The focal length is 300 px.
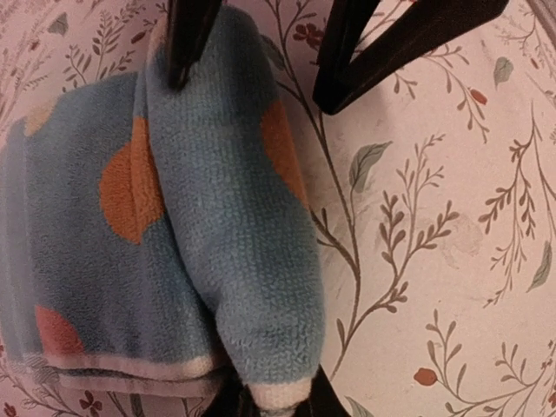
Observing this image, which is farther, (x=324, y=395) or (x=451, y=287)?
(x=451, y=287)

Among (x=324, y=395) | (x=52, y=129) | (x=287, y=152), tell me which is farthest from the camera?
(x=52, y=129)

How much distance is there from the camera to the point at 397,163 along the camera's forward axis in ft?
0.38

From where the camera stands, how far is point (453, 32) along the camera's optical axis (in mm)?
70

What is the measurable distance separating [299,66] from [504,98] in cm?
11.1

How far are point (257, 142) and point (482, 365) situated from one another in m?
0.13

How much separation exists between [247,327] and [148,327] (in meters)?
0.04

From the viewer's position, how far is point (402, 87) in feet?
0.40

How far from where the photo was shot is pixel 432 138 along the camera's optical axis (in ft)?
0.38

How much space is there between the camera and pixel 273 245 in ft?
0.24

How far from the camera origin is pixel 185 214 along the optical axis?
0.08 m

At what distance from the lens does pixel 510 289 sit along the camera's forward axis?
0.10m

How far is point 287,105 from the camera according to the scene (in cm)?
12.2

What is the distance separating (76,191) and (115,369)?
7.3cm

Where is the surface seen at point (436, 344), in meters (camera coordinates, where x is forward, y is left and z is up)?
(0.099, -0.065, -0.057)

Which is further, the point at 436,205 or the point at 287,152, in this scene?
the point at 436,205

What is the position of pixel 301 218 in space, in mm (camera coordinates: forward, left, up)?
(79, -7, -4)

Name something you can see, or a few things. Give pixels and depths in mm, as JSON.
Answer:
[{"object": "light-blue towel", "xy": [226, 217], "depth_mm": 73}]
